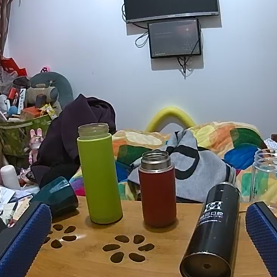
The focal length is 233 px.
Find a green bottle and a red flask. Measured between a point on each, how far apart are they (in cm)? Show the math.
Green bottle: at (100, 174), depth: about 39.2 cm
Red flask: at (157, 189), depth: about 37.2 cm
Gap in the image plane: about 10.0 cm
Depth gap = 39.2 - 37.2 = 2.0 cm
Distance = sqrt(gap in the image plane^2 + depth gap^2) = sqrt(10.0^2 + 2.0^2) = 10.2 cm
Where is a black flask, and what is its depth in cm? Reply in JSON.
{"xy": [212, 236], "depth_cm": 26.2}
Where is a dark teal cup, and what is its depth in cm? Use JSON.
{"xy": [57, 195], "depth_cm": 42.8}
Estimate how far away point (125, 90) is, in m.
1.968
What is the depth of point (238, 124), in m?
1.067
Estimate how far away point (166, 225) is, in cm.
39.2
